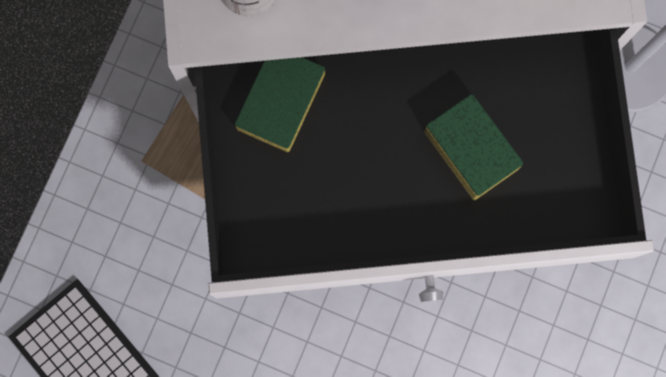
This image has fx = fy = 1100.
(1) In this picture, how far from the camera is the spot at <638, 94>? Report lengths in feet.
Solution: about 5.5 ft
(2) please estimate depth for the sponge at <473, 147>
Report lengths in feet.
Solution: about 4.0 ft
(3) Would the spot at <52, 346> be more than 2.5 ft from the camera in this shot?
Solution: yes
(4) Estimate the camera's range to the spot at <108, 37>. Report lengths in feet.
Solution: about 7.8 ft
